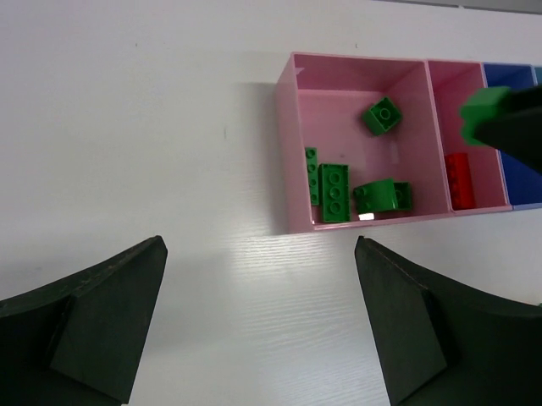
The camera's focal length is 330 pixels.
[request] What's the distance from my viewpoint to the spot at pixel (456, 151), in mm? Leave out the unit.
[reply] 397
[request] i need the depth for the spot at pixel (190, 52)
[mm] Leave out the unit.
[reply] 354
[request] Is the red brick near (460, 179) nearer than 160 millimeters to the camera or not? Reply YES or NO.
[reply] NO
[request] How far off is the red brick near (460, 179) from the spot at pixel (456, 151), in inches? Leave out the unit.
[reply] 1.7
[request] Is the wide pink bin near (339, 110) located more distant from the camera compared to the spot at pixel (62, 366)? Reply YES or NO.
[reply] YES
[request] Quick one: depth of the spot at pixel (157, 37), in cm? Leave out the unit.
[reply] 34.8
